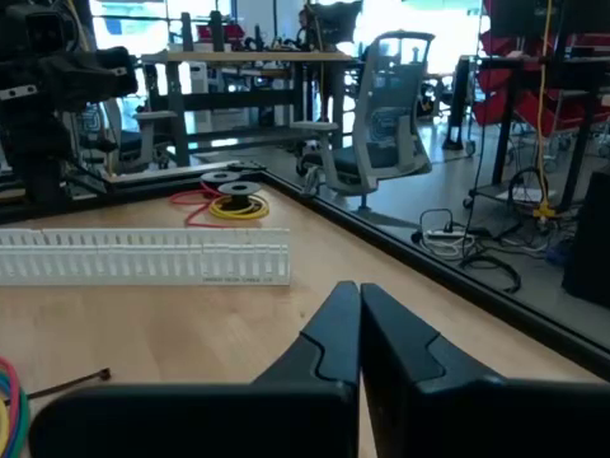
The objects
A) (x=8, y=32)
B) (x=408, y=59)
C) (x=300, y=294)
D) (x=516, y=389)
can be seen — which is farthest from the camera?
(x=408, y=59)

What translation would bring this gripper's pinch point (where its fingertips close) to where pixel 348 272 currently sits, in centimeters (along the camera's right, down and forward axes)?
(3.9, 3.3, 37.4)

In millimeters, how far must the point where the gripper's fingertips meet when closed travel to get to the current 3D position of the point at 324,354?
44

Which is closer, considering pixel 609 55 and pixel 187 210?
pixel 187 210

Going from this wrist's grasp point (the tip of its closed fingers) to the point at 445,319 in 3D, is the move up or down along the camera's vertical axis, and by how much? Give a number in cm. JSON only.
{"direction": "down", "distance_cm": 7.1}

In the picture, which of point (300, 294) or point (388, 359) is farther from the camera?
point (300, 294)

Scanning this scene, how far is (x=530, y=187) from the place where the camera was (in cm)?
266.1

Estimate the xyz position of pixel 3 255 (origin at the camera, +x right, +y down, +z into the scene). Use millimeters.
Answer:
(-320, 28, 439)

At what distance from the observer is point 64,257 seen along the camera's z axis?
441 mm

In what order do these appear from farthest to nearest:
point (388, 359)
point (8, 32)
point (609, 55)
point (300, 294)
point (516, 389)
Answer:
point (609, 55) > point (8, 32) > point (300, 294) > point (388, 359) > point (516, 389)

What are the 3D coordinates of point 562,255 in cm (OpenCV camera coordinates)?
(135.7, 13.8, 211.5)

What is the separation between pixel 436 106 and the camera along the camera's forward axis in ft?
13.16

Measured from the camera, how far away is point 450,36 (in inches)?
147.27

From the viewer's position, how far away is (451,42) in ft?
12.33

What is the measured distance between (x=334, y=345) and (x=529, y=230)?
8.966 ft

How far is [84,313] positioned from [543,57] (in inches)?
91.90

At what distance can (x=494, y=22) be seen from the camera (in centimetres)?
221.4

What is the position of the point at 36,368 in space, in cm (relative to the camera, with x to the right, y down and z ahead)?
(-21.9, 11.3, 33.6)

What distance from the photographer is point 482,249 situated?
2.28 meters

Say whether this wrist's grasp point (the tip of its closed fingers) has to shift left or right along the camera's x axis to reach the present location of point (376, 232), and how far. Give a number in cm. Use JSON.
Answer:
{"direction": "right", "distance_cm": 8.3}

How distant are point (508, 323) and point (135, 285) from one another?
0.39m

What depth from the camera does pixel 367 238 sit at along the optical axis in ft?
1.82

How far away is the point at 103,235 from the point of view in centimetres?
48.6

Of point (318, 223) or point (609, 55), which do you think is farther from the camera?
point (609, 55)

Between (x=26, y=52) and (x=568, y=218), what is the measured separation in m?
2.69

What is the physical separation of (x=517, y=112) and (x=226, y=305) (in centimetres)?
296.7

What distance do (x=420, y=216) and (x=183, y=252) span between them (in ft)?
7.63
